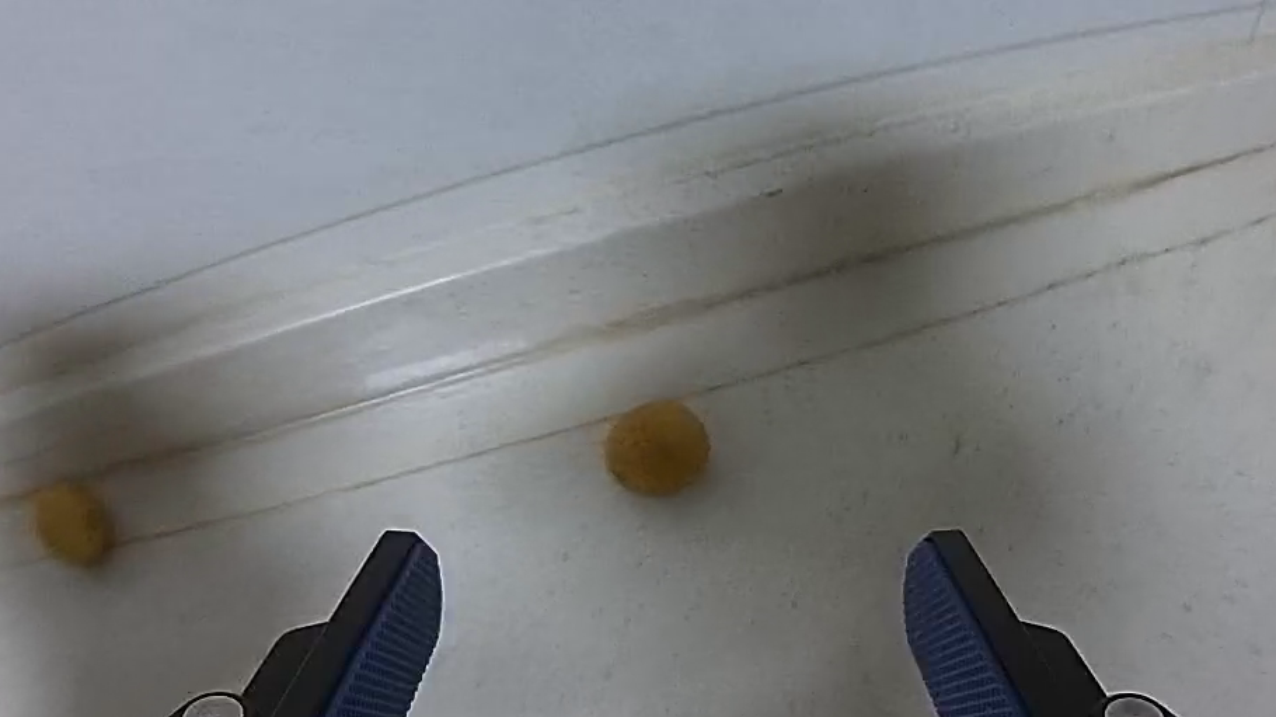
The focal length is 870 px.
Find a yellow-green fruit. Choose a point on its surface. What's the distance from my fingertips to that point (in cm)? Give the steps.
Where the fingertips would meet: at (678, 547), depth ≈ 12.9 cm
Yellow-green fruit: at (655, 449), depth ≈ 22.3 cm
Forward = object depth − fingertip depth = 22.3 − 12.9 = 9.4 cm
Right of the fingertips ≈ -0.5 cm
Down from the fingertips ≈ 0.0 cm
Total distance = √(forward² + right² + down²) = √(9.4² + (-0.5)² + 0.0²) = 9.4 cm
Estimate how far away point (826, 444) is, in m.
0.24
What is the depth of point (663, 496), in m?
0.24
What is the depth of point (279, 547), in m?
0.24
